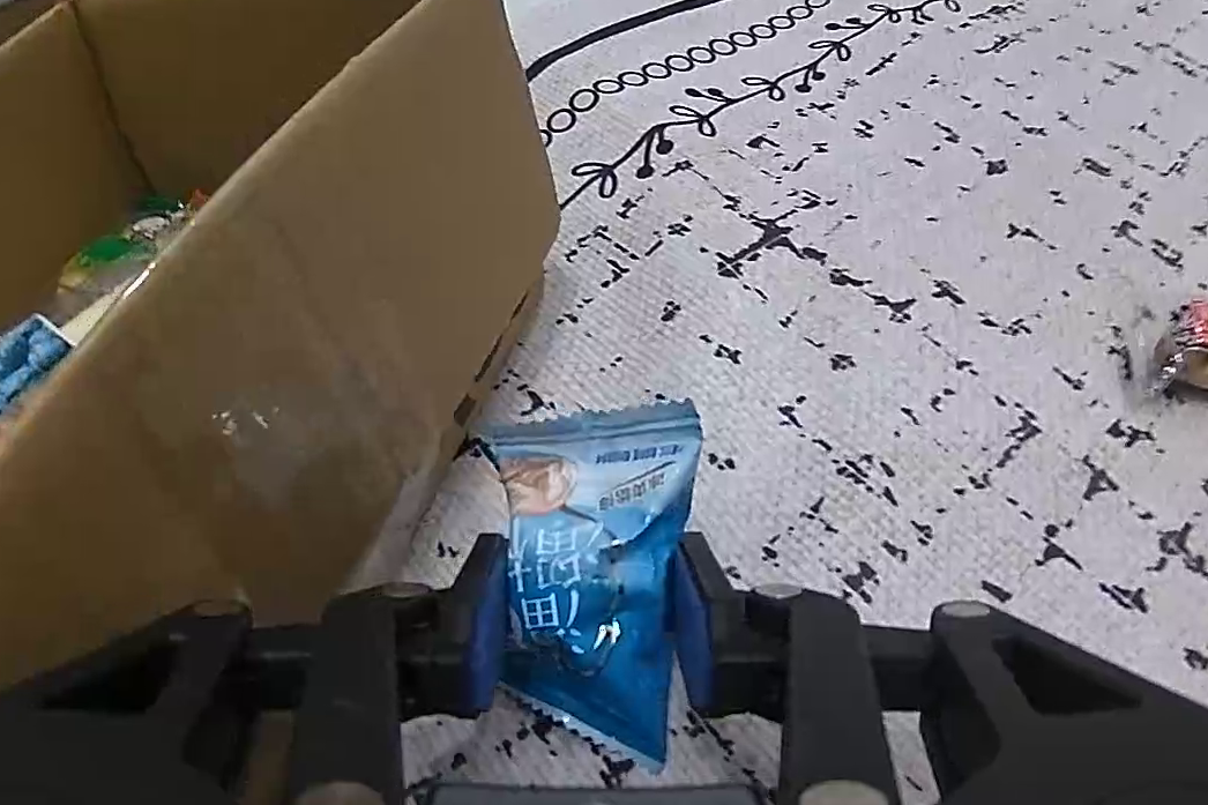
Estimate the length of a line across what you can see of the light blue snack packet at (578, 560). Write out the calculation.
Actual span: about 5.1 cm
Edge pixels: (560, 714), (597, 413)
Apparent span = sqrt((597 - 560)^2 + (714 - 413)^2) = 303 px
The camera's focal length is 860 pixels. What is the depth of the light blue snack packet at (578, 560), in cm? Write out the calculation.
Depth = focal length * actual span / apparent span = 860 * 5.1 / 303 = 14.5 cm
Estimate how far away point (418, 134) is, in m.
0.145
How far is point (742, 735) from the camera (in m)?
0.137
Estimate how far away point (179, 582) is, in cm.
10.4
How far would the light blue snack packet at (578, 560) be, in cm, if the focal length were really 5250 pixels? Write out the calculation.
Depth = focal length * actual span / apparent span = 5250 * 5.1 / 303 = 88.4 cm
